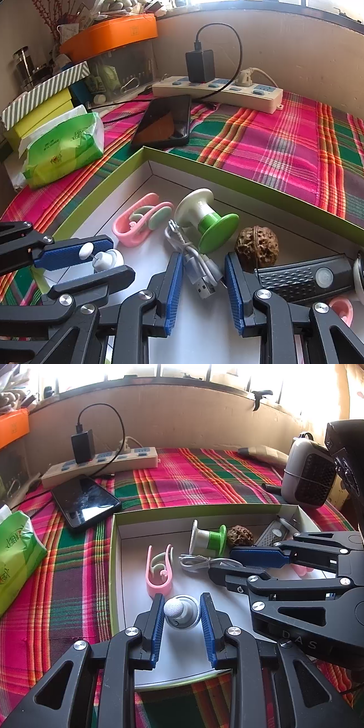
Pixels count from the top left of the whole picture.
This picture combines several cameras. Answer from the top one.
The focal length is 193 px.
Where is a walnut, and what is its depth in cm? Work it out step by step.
Location: (256, 244)
Endpoints: (236, 254), (278, 240)
Size in pixels = √((278 - 236)² + (254 - 240)²) = 44 px
True size ≈ 2.7 cm
Distance from the camera = focal length · true size / size in pixels = 193 · 2.7 / 44 = 11.8 cm
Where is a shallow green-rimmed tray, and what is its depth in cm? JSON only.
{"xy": [234, 184], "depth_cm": 13.8}
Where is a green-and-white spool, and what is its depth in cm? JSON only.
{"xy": [206, 215], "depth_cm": 12.3}
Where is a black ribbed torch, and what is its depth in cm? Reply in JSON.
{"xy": [300, 278], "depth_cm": 9.5}
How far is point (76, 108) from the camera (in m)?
0.185
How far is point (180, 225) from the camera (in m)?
0.132
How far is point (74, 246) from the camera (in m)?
0.104
